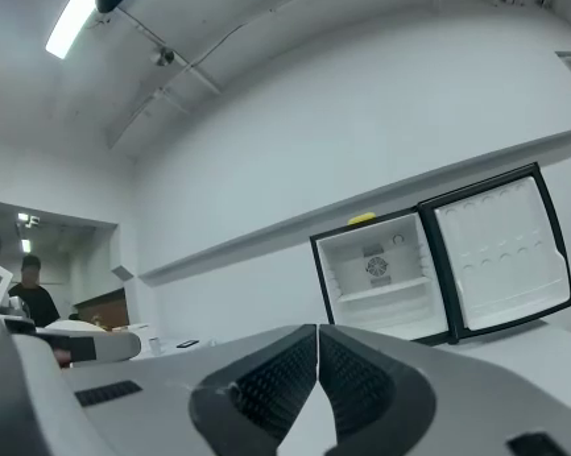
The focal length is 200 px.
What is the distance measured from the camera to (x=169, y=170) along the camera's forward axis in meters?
2.01

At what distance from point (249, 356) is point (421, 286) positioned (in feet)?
2.84

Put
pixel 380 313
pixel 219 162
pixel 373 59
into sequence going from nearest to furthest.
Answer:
pixel 380 313 < pixel 373 59 < pixel 219 162

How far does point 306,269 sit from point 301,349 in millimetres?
1248

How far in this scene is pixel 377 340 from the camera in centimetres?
7.7

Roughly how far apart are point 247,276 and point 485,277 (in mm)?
1452

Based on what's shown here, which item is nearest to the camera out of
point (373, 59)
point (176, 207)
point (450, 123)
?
point (450, 123)

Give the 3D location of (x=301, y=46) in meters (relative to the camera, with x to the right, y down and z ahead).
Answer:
(0.084, -1.666, 1.468)

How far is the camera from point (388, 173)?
39.96 inches

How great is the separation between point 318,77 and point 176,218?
173.7 cm

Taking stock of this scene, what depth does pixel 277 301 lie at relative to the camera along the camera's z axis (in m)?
1.39

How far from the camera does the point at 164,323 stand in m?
2.01

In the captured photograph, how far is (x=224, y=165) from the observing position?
5.265 feet

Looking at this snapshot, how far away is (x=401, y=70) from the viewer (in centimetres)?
103.2

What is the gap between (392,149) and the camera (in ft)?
3.34

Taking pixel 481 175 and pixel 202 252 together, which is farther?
pixel 202 252

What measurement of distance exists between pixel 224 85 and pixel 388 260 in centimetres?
222.3

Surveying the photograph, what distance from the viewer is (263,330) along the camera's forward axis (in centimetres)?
141.3

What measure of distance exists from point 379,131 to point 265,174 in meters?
0.81

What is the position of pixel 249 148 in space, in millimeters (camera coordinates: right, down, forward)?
(-286, -617, 1506)

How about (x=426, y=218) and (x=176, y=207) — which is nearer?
(x=426, y=218)

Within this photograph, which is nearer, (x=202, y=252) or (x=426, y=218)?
(x=426, y=218)

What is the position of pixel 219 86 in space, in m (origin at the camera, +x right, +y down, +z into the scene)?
(-0.724, -1.455, 1.818)
